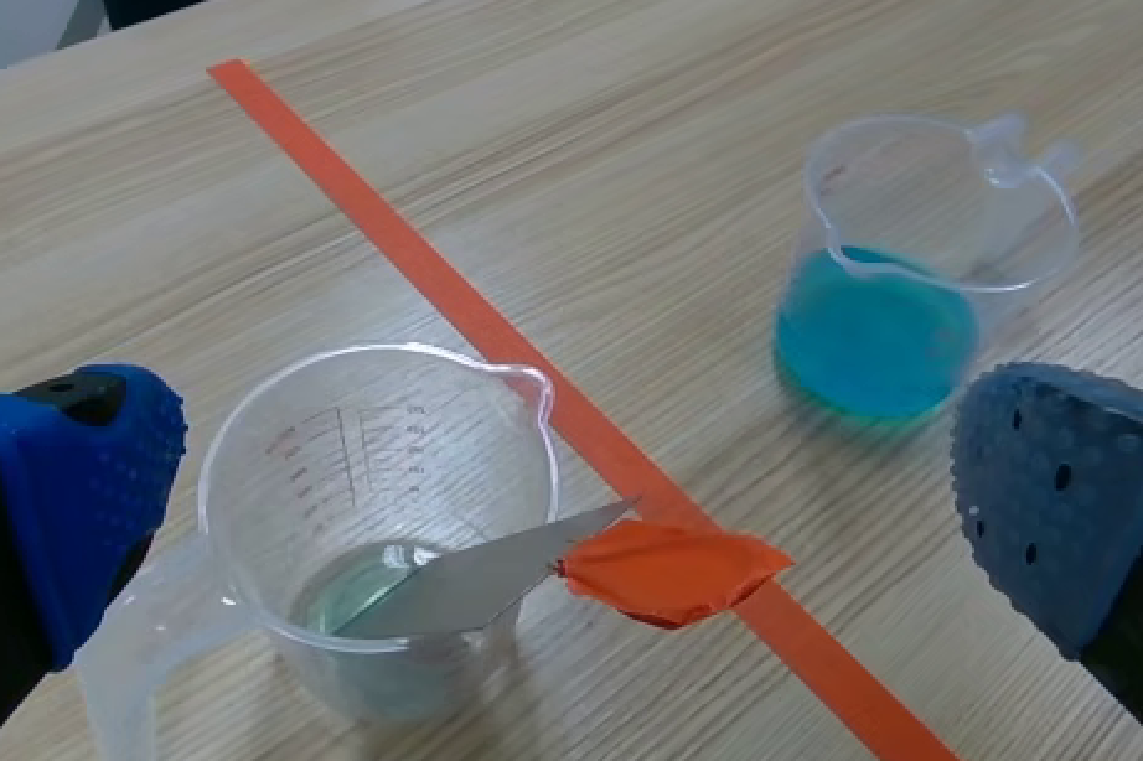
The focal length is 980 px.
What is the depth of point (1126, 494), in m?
0.086
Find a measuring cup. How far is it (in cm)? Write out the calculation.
Location: (933, 229)
Opposite edges: (901, 417), (956, 125)
Size in the image = √((956 - 901)² + (417 - 125)²) = 297 px
Physical size ≈ 11.0 cm
Distance = focal length · physical size / size in the image = 980 · 11.0 / 297 = 36.3 cm
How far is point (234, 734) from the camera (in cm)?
29.2
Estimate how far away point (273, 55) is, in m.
0.525
